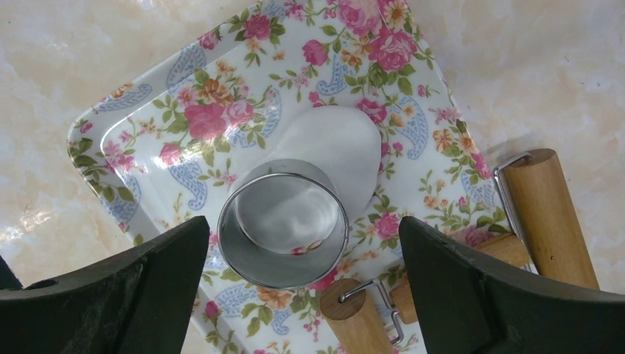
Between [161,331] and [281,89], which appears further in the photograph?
[281,89]

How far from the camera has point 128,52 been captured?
7.52 inches

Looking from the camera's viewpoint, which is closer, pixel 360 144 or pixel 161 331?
pixel 161 331

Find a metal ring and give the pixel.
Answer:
(284, 262)

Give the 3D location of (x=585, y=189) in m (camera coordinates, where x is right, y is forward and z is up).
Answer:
(0.195, 0.225, -0.007)

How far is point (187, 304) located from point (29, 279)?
0.169 metres

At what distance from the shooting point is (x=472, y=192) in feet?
0.714

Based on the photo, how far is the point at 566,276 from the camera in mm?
206

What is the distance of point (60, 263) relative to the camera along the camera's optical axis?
0.691 ft

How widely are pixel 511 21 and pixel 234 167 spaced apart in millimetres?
201

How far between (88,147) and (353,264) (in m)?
0.184

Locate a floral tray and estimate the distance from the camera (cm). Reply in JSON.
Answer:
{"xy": [147, 140], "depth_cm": 19.8}

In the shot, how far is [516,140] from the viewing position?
216 mm

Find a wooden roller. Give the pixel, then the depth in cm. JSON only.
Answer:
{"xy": [553, 214], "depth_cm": 19.7}

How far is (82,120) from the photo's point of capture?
0.183 m

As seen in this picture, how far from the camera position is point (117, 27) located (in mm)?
188

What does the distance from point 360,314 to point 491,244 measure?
0.098 metres

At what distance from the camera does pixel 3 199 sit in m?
0.201

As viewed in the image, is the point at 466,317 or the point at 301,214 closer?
the point at 466,317

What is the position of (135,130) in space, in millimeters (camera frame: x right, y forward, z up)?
(-110, 197, 30)
